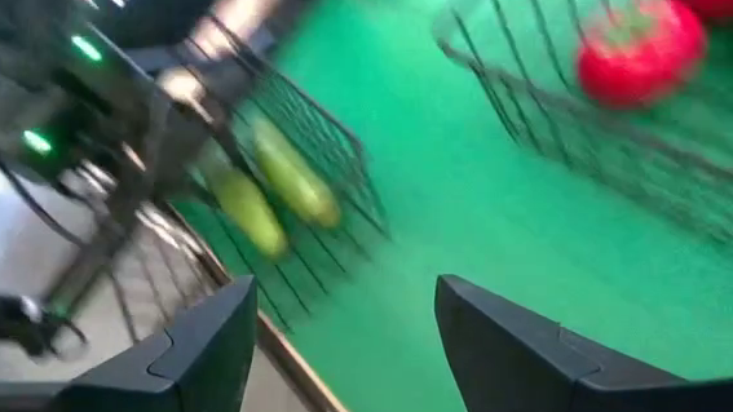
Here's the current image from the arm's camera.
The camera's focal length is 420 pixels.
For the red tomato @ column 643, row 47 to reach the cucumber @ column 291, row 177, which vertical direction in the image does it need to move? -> down
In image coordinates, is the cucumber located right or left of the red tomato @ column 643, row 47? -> left
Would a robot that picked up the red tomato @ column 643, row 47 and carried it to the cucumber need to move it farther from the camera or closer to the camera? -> farther
